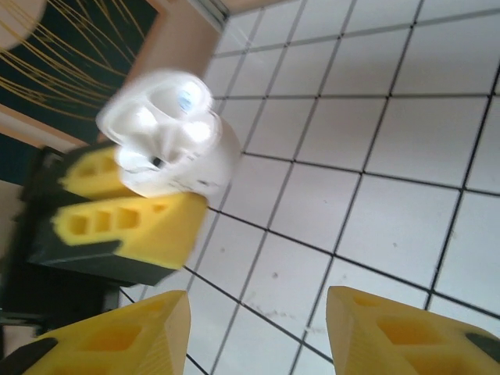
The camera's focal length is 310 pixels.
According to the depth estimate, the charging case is 5 inches from the camera.
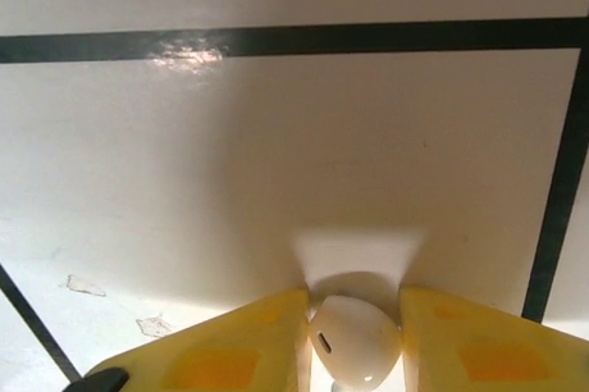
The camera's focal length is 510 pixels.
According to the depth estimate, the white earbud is 3 inches from the camera.
